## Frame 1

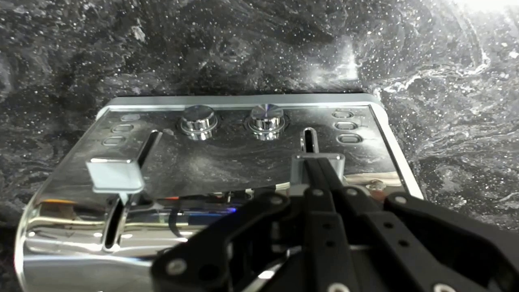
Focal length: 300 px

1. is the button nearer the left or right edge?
left
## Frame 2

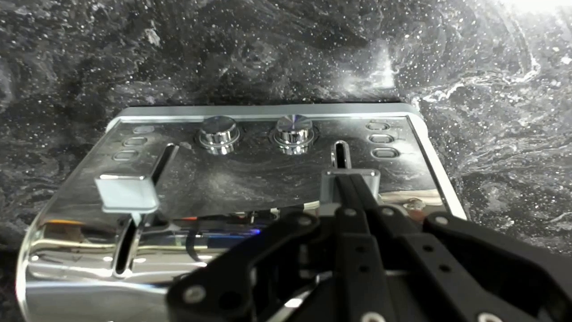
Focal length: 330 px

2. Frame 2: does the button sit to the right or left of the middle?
left
